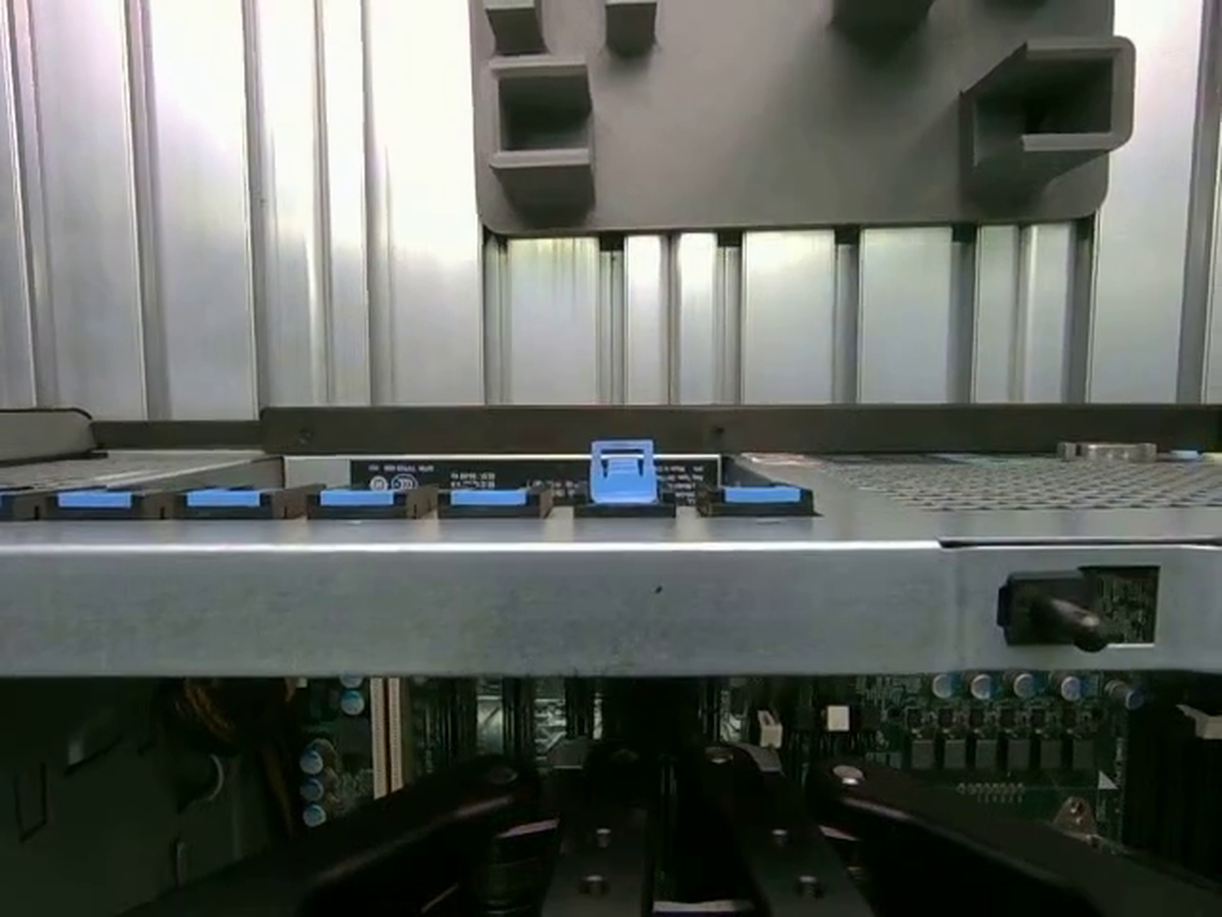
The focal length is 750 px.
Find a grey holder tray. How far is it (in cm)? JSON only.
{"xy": [634, 115], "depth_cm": 24.8}
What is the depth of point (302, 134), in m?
0.254
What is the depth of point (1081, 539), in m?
0.093
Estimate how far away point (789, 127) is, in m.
0.247
